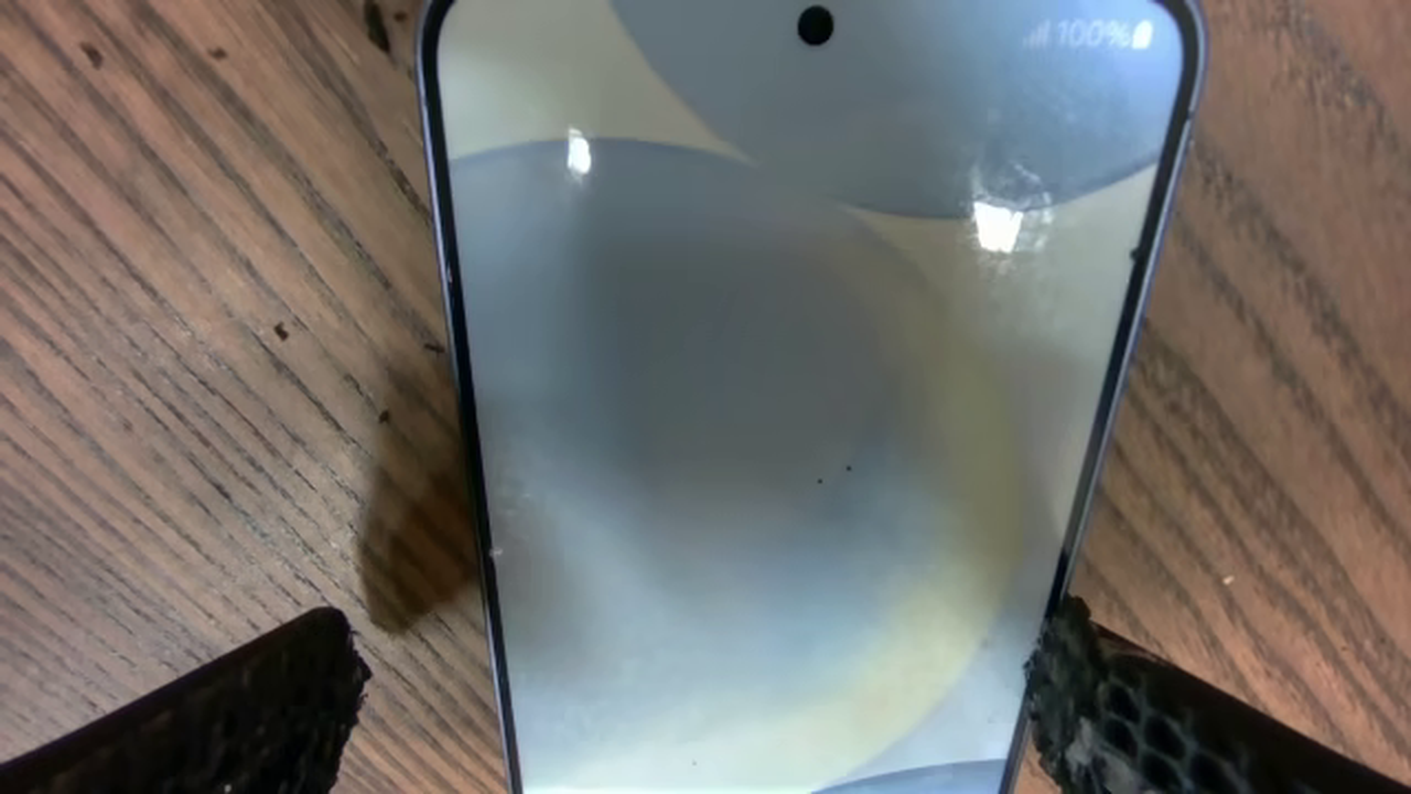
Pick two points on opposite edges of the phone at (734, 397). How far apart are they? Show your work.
True size ≈ 8.0 cm
Edges: (461, 397), (1114, 397)
Apparent size = 1114 - 461 = 653 px
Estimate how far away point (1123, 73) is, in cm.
7.2
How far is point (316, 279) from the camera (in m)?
0.085
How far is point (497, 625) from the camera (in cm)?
10.0
